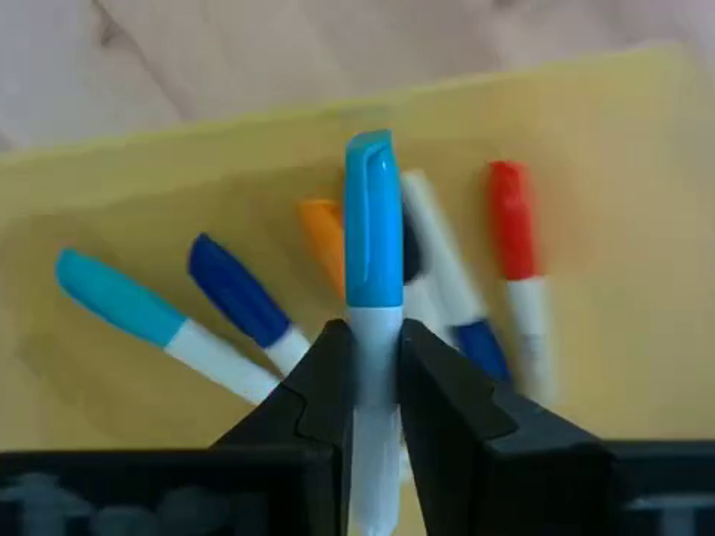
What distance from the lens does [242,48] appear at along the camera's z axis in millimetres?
144

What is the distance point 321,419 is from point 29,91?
0.14 m

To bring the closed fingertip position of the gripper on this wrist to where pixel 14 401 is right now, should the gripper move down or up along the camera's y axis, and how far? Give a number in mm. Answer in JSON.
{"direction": "down", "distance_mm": 24}

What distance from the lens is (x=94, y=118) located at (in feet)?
0.46

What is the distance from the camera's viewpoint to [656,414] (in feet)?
0.64

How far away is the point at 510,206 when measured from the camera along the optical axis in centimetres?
15.7

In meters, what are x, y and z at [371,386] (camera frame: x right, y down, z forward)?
(0.003, 0.025, 0.104)

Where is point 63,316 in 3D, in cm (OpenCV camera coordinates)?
(-9.2, 1.5, 14.8)

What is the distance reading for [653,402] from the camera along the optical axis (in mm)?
194

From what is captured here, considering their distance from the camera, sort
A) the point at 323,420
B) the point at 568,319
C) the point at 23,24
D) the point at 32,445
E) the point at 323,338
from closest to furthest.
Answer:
the point at 323,420 → the point at 323,338 → the point at 23,24 → the point at 32,445 → the point at 568,319

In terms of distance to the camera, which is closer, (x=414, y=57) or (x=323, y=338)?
(x=323, y=338)

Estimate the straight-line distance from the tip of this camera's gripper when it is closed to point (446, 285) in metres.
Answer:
0.06

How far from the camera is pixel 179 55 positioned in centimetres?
14.1

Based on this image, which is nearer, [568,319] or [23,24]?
[23,24]

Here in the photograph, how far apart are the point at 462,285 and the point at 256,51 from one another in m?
0.10

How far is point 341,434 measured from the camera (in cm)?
6.2

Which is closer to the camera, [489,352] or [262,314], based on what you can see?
[262,314]

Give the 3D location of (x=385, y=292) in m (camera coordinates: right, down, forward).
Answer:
(0.006, 0.005, 0.104)

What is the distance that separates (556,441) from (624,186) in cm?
14.4

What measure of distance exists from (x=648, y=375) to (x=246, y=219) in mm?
162

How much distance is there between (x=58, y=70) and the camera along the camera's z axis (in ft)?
0.45

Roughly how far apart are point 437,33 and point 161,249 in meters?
0.11

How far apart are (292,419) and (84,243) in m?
0.11

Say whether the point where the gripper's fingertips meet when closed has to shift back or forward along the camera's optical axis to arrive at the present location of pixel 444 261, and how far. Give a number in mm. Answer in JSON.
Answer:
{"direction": "forward", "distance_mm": 51}

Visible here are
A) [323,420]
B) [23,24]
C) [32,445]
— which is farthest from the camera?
[32,445]

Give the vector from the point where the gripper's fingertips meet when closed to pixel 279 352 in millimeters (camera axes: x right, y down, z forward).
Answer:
(-30, 7, 40)

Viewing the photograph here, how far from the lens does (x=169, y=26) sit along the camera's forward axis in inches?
5.49
